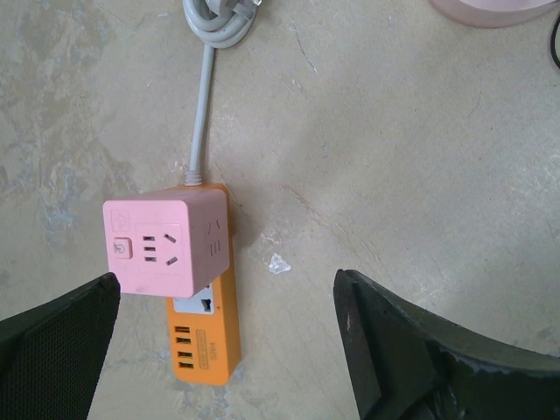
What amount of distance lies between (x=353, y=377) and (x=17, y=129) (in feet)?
1.192

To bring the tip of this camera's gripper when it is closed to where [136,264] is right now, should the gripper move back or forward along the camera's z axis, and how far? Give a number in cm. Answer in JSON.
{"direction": "forward", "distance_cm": 7.4}

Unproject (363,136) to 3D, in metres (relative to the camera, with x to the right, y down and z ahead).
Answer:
(0.058, -0.052, 0.269)

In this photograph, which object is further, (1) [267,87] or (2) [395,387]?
(1) [267,87]

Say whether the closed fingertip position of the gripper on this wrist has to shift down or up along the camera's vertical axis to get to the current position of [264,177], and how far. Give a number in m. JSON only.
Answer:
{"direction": "up", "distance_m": 0.051}

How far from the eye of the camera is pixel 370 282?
0.418 feet

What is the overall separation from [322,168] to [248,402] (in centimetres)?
21.3

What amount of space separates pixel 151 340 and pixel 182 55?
25.0cm

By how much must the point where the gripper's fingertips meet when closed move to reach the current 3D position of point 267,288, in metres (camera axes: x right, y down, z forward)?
(0.008, 0.038, 0.157)

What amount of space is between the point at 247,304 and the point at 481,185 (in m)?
0.194

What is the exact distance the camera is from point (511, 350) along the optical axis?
0.076 m

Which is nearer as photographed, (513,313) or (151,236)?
(151,236)

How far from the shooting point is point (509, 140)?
25.1 cm

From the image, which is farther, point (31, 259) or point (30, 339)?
point (31, 259)

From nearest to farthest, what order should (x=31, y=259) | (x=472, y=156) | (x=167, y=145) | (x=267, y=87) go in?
1. (x=472, y=156)
2. (x=267, y=87)
3. (x=167, y=145)
4. (x=31, y=259)

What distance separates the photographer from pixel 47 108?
32.1cm

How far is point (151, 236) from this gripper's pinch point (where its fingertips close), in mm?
90

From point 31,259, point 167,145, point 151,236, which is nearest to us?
point 151,236

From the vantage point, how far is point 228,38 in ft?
0.874

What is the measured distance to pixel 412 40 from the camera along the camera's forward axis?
0.253 meters

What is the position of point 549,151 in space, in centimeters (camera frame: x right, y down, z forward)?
(16.9, -3.6, 24.7)

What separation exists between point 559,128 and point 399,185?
9.9cm

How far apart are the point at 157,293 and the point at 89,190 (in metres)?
0.158

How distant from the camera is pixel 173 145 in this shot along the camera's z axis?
0.988ft

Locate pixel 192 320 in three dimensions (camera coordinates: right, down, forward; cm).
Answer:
(-6.8, 8.6, 28.8)

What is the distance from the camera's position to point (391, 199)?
0.272 meters

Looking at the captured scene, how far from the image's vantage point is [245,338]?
1.037ft
